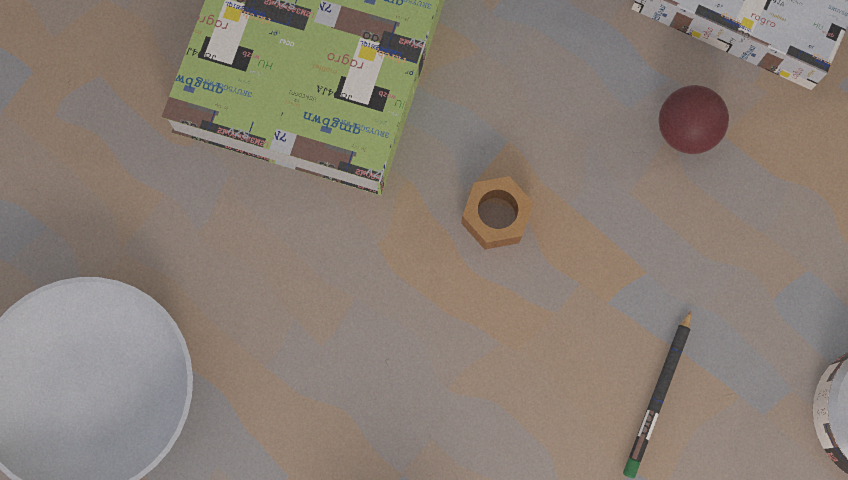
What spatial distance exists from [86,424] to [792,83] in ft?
1.614

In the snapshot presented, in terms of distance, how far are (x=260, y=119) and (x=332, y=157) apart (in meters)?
0.051

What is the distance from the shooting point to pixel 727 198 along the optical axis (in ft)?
2.394

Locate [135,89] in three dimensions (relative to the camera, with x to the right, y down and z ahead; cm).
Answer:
(-18.5, -9.7, 74.2)

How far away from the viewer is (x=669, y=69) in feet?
2.455

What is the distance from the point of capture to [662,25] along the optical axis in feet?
2.477

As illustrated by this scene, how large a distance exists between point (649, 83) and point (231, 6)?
0.271 metres

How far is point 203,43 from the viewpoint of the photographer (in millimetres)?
716

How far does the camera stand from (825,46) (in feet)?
2.361

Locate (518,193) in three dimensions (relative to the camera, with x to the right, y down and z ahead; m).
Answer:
(0.058, -0.029, 0.708)

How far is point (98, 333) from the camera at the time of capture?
2.306ft

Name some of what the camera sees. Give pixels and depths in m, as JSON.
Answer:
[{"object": "bowl", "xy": [90, 382], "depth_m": 0.696}, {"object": "ball", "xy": [693, 119], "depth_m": 0.698}]

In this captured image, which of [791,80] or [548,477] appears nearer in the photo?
[548,477]

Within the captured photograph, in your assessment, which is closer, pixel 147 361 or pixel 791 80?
pixel 147 361

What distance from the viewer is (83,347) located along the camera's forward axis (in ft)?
2.300

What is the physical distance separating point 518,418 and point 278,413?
0.476 ft

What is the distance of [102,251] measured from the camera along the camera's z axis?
2.357 ft

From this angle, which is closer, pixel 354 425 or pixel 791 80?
pixel 354 425
